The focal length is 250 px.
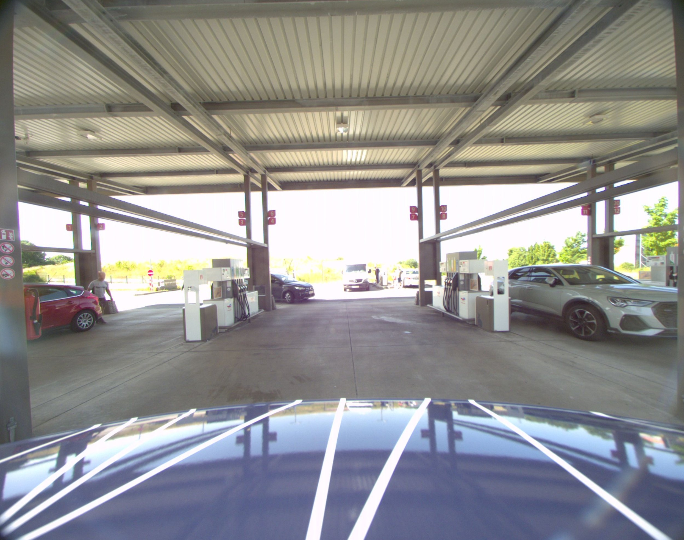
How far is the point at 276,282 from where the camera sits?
13907mm

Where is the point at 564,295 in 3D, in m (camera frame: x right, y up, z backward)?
(4.79, -0.55, -5.36)

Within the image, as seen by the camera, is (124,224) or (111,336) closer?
(124,224)

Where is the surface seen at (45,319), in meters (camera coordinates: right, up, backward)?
(-7.55, -1.28, -6.38)

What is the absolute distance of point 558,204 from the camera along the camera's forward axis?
3522 mm

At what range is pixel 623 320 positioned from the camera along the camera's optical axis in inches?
167

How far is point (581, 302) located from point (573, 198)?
284 centimetres

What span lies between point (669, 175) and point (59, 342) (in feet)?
39.1

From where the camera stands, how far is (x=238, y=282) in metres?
7.69

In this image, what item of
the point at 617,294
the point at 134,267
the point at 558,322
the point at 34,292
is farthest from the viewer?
the point at 134,267

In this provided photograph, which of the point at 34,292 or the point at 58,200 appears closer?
the point at 58,200

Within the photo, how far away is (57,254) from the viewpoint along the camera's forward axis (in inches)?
349

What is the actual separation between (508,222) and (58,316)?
36.2 ft

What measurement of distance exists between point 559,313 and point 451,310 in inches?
104

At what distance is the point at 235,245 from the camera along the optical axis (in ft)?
24.3

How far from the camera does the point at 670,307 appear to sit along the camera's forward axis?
4134 millimetres

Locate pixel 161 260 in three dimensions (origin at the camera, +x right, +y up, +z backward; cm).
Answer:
(-3766, 194, -5235)

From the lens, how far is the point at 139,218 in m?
3.87

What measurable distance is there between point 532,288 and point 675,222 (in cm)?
2504

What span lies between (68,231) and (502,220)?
15124 mm

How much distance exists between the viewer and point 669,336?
13.1ft

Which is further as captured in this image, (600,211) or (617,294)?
(617,294)

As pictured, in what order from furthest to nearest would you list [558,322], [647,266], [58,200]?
[647,266] > [558,322] > [58,200]
